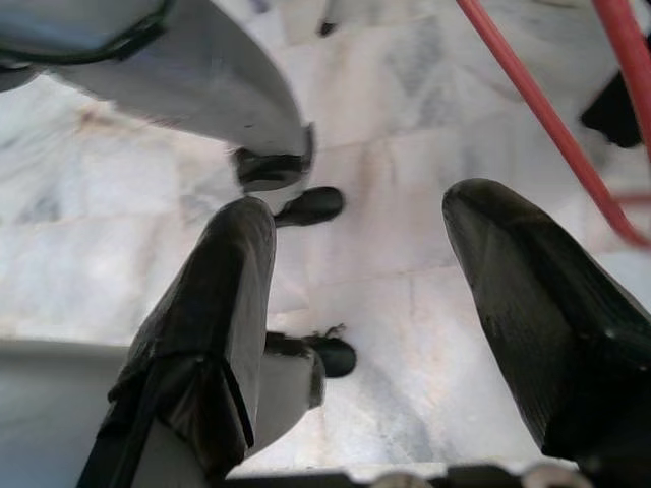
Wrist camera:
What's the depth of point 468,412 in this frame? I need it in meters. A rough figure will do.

0.66

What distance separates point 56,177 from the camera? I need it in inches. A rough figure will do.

41

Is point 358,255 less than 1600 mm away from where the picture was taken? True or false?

True

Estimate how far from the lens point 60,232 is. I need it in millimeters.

978

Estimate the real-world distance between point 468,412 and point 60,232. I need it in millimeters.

964

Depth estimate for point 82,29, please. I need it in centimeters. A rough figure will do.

23

